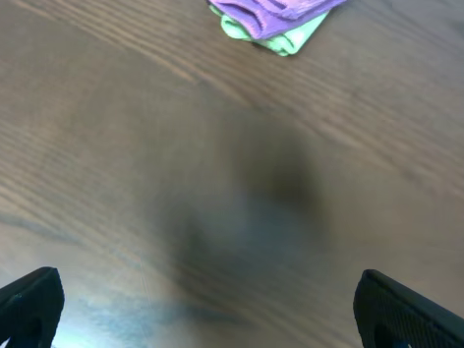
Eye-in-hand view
required lateral move for the fuzzy purple cloth at column 269, row 14:
right
gripper-frame in-plane end effector move to the green cloth at column 285, row 43:
right: 8 centimetres, up: 5 centimetres
TCP to the green cloth at column 285, row 43 along tool axis:
27 centimetres
forward reach from fingertips to the fuzzy purple cloth at column 269, row 14:
25 centimetres
in-hand camera vertical offset from the gripper axis to the fuzzy purple cloth at column 269, row 14:
up: 7 centimetres
